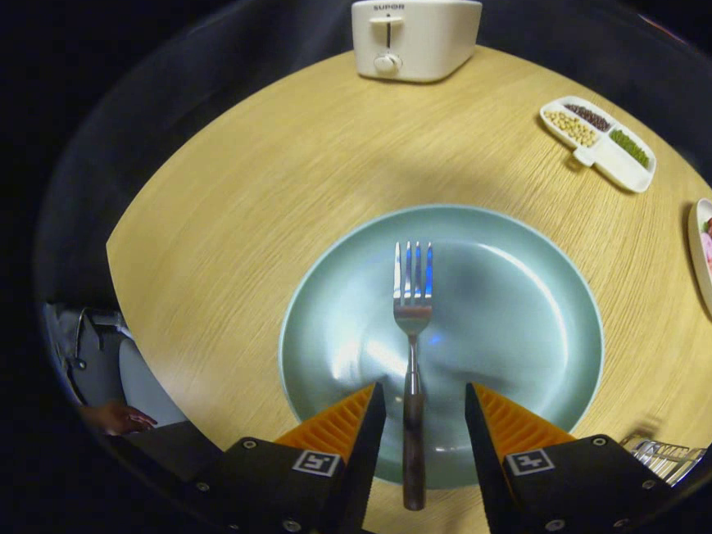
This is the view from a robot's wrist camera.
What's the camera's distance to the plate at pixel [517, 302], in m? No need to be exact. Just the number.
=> 0.15
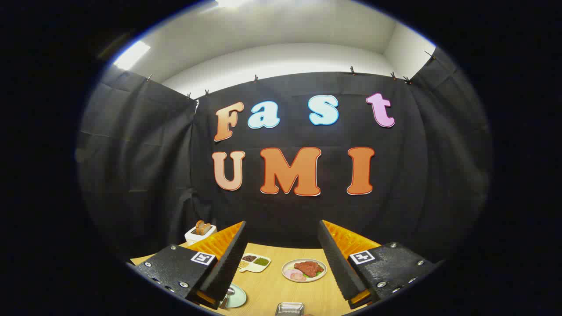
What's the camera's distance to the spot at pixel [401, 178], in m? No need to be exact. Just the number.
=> 0.62
